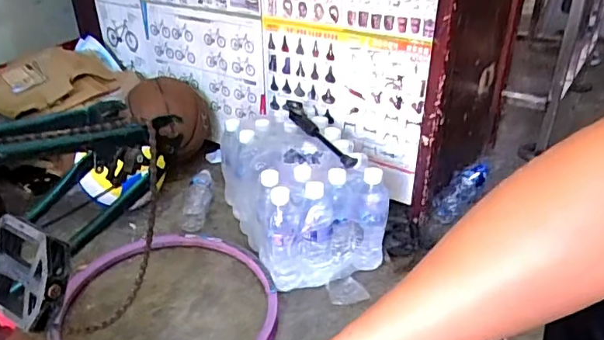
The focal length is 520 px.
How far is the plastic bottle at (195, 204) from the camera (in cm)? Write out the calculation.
Edge pixels: (205, 169), (191, 232)
Physical span ≈ 15.7 cm
Apparent span = √((205 - 191)² + (232 - 169)²) = 65 px
Distance = focal length · physical span / apparent span = 520 · 15.7 / 65 = 125.6 cm
